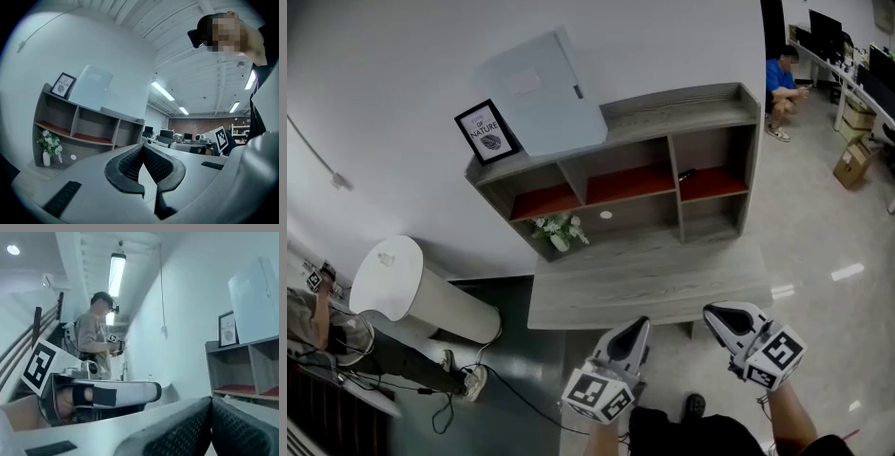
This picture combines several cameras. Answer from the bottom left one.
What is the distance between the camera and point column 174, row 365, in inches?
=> About 63.1 in.
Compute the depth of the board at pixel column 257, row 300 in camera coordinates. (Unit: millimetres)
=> It's about 438 mm away.
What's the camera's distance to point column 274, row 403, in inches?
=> The depth is 19.1 in.
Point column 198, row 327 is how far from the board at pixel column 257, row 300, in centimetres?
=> I get 66.6 cm.
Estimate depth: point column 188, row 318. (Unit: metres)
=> Its depth is about 1.256 m.
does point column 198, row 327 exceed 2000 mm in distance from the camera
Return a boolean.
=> false
